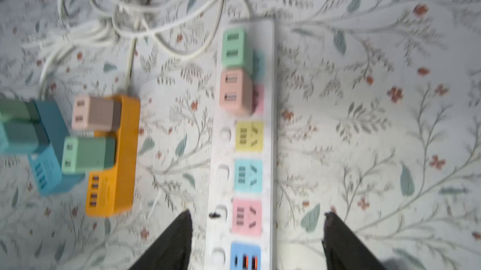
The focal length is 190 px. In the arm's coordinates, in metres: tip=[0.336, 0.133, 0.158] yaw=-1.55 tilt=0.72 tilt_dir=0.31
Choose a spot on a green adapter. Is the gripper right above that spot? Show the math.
Green adapter: pixel (233, 47)
Spot straight below the gripper: (285, 182)
Offset right in the image ≈ -0.042 m
Offset up in the image ≈ 0.134 m
Image right, in the arm's axes = (cos(yaw), sin(yaw)) = (cos(-1.55), sin(-1.55)) = (0.021, -1.000)
Image up, in the arm's axes = (-sin(yaw), cos(yaw)) = (1.000, 0.021)
Move = offset right * image right + offset up * image up = -0.042 * (0.021, -1.000) + 0.134 * (1.000, 0.021) = (0.133, 0.045) m
New position = tip + move = (0.336, 0.133) + (0.133, 0.045) = (0.469, 0.178) m
Distance to move = sqrt(0.133^2 + 0.045^2) = 0.140 m
Lined up (within 0.02 m)? 0.140 >= 0.02, so no
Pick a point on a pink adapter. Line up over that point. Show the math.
Pink adapter: pixel (235, 90)
Spot straight below the gripper: (285, 182)
Offset right in the image ≈ -0.040 m
Offset up in the image ≈ 0.091 m
Image right, in the arm's axes = (cos(yaw), sin(yaw)) = (cos(-1.55), sin(-1.55)) = (0.021, -1.000)
Image up, in the arm's axes = (-sin(yaw), cos(yaw)) = (1.000, 0.021)
Move = offset right * image right + offset up * image up = -0.040 * (0.021, -1.000) + 0.091 * (1.000, 0.021) = (0.090, 0.042) m
New position = tip + move = (0.336, 0.133) + (0.090, 0.042) = (0.426, 0.175) m
Distance to move = sqrt(0.090^2 + 0.042^2) = 0.099 m
Already lined up (within 0.02 m)? 0.099 >= 0.02, so no
